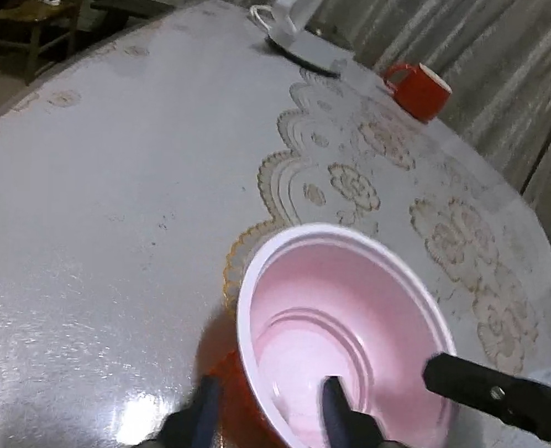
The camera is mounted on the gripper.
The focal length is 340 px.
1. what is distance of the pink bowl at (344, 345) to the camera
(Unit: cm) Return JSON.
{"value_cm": 16.9}
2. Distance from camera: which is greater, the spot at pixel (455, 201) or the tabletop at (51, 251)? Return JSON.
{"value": "spot at pixel (455, 201)"}
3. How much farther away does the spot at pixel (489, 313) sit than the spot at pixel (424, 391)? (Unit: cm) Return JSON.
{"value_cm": 15.9}
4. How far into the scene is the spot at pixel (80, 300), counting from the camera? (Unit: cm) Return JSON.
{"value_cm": 13.6}
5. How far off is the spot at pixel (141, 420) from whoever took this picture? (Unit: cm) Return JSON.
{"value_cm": 11.5}
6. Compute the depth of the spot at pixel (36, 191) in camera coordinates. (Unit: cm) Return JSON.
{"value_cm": 15.9}
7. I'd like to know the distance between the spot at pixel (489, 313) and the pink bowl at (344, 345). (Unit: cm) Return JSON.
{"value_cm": 23.1}
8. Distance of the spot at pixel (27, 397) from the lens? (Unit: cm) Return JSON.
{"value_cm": 9.8}
